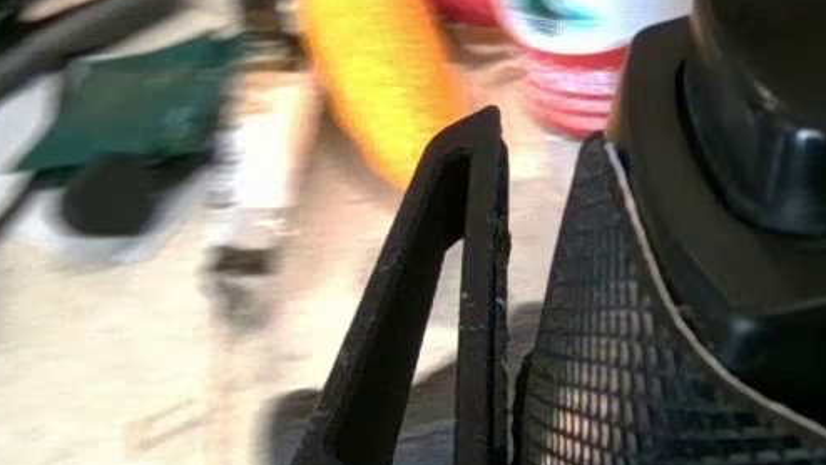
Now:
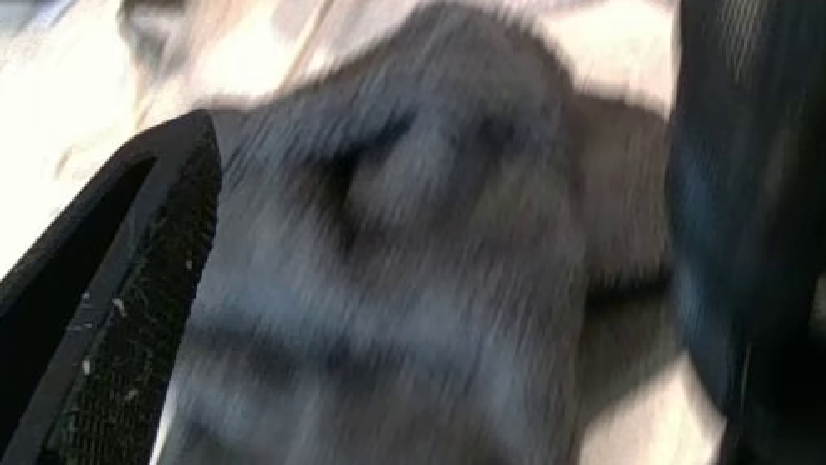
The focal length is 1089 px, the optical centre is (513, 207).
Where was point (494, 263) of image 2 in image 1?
out of view
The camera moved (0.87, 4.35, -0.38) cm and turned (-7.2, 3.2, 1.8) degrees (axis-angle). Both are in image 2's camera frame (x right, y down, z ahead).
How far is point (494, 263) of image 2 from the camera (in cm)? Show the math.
In image 1: out of view, so can't triangulate
Estimated depth: about 23.8 cm
